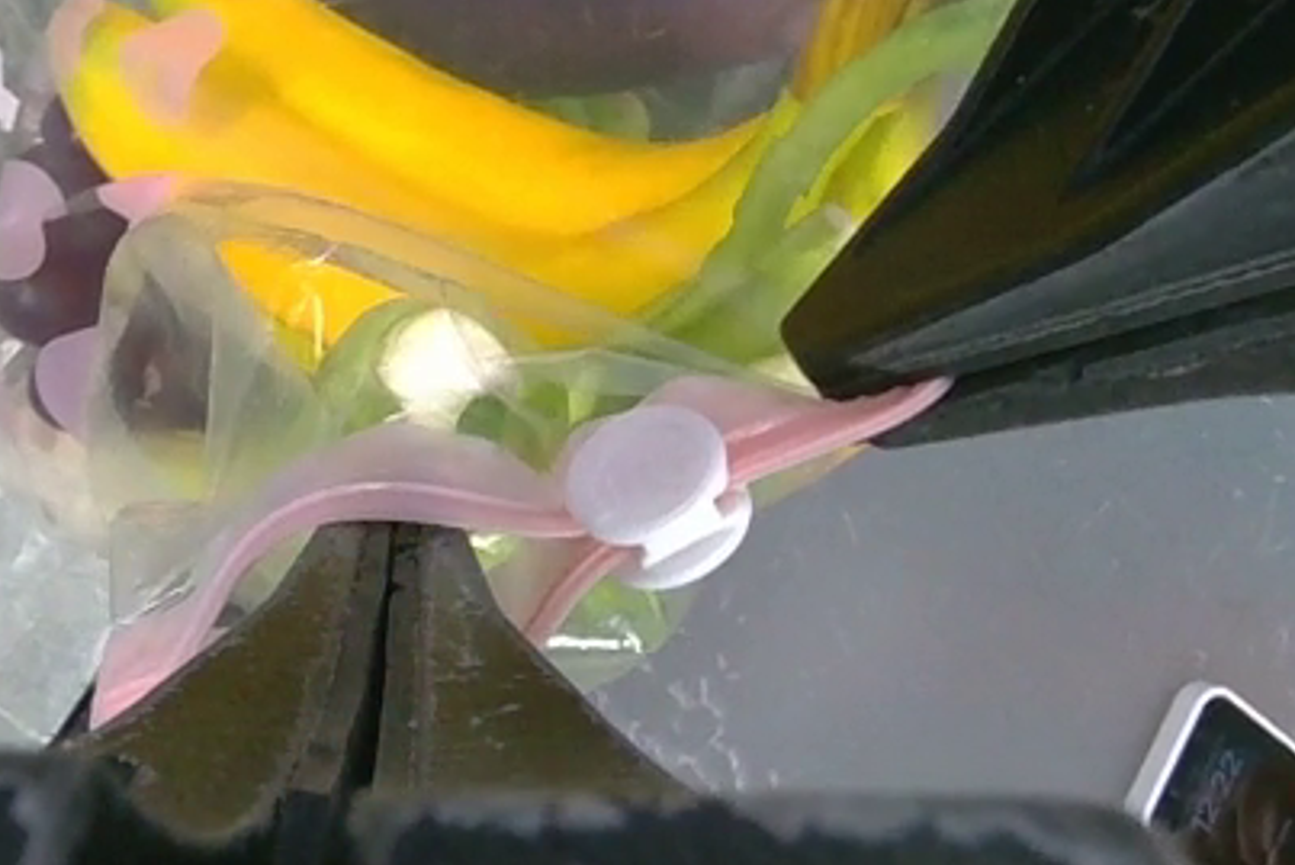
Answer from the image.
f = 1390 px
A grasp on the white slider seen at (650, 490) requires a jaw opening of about 0.5 inches.
